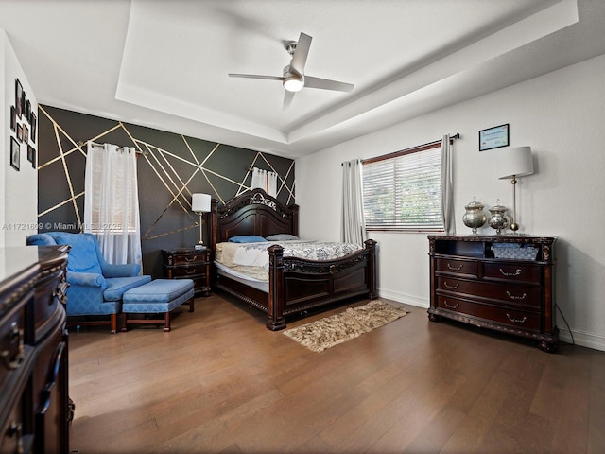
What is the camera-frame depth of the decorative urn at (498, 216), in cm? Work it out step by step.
Opposite edges: (498, 199), (498, 234)
Physical span across the line of sight ≈ 38.8 cm
Span in pixels = 234 - 199 = 35 px
Focal length ≈ 270 px
Distance = focal length * physical span / span in pixels = 270 * 38.8 / 35 = 299.3 cm
